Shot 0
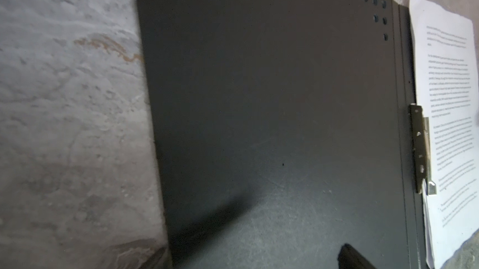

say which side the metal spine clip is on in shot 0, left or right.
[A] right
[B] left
A
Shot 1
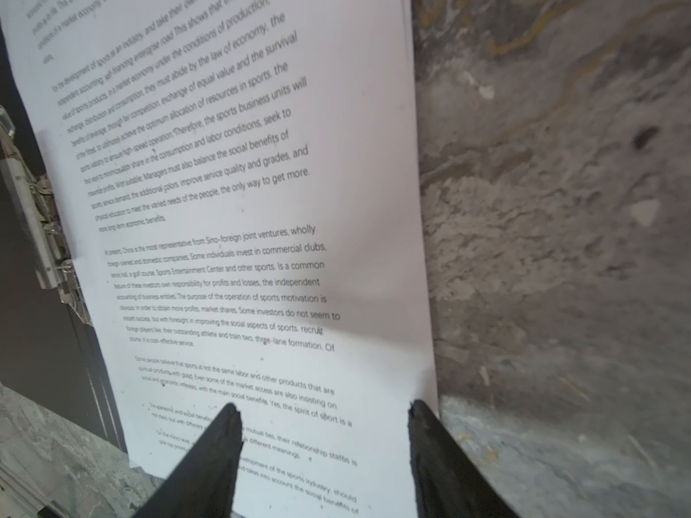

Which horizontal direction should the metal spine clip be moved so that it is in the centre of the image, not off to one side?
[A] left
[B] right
B
